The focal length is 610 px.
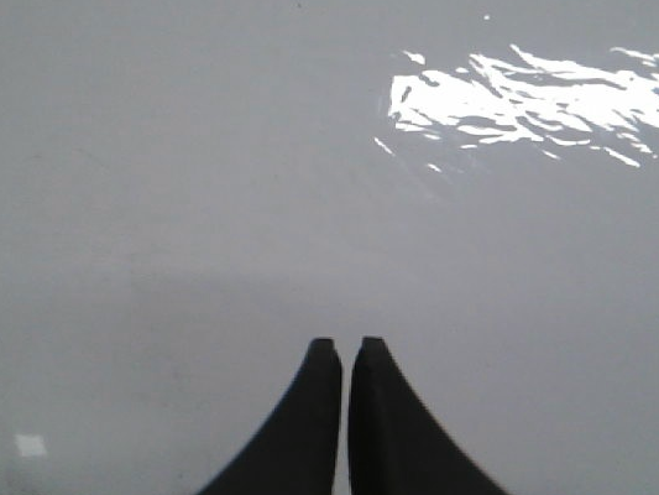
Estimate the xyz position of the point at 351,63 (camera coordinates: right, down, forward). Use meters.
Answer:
(0.008, -0.067, 0.218)

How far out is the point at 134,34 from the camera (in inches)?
8.81

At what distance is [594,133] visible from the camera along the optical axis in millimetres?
209

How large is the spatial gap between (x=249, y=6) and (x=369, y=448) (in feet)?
0.599

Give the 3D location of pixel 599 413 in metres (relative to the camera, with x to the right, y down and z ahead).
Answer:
(0.084, 0.051, 0.192)

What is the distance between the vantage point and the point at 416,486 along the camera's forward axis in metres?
0.071

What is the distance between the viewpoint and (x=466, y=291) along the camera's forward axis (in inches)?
7.92

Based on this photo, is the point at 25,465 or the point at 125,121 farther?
the point at 125,121

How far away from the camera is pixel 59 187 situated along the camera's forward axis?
0.703 ft

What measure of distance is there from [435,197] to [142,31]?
12.3 cm

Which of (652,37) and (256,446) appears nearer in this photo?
(256,446)

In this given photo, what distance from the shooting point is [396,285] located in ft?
0.665

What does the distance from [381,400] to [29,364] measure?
15.4 cm

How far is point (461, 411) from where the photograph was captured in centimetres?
19.4

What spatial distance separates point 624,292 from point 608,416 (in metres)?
0.039

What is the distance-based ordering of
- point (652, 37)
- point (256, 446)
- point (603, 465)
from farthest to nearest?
point (652, 37) → point (603, 465) → point (256, 446)

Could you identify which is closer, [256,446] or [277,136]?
[256,446]

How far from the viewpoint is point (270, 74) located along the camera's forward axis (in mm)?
219

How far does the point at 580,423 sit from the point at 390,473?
0.140 metres

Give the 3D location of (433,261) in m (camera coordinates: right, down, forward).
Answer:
(0.035, 0.005, 0.204)

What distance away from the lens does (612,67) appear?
0.699 ft

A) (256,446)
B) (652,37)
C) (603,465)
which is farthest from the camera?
(652,37)

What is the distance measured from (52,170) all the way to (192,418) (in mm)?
98
